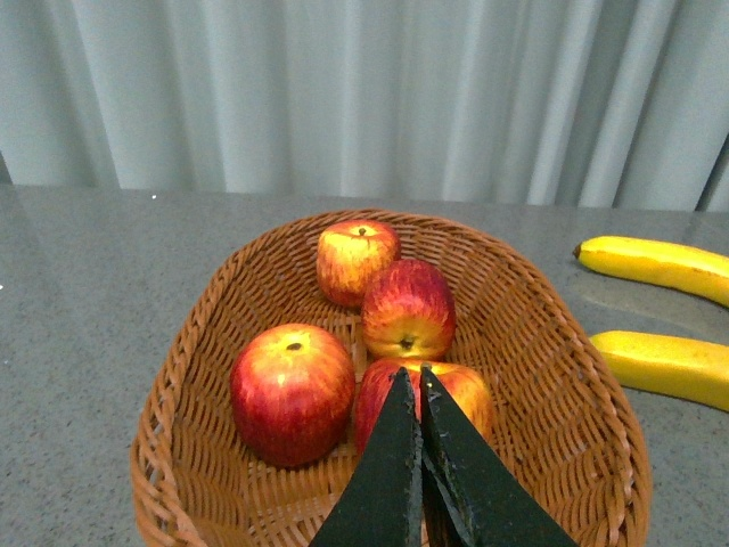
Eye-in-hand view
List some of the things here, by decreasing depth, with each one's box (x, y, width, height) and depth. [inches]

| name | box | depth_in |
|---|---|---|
| yellow banana | [573, 235, 156, 72] | 16.8 |
| red apple | [317, 220, 84, 88] | 13.5 |
| yellow banana | [590, 330, 139, 81] | 12.0 |
| red apple | [361, 259, 95, 100] | 11.4 |
| brown wicker basket | [130, 210, 522, 336] | 9.4 |
| red apple | [230, 324, 125, 143] | 8.8 |
| red apple | [354, 358, 140, 96] | 8.3 |

